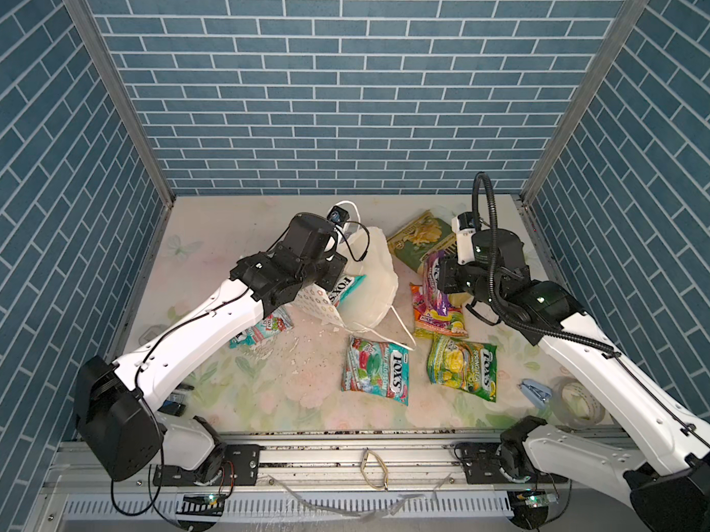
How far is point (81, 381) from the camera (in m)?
0.420
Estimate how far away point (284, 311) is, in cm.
95.8
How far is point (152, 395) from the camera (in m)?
0.416
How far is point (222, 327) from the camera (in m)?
0.478
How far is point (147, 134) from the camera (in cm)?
108.6
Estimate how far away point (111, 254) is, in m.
0.960
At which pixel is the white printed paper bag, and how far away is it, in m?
(368, 309), 0.881 m
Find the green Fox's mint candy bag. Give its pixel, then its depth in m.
(279, 322), 0.927 m
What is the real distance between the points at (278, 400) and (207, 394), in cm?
16.1
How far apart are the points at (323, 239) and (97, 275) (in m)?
0.641
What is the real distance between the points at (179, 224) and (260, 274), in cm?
74.4
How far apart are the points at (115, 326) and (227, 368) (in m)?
0.345
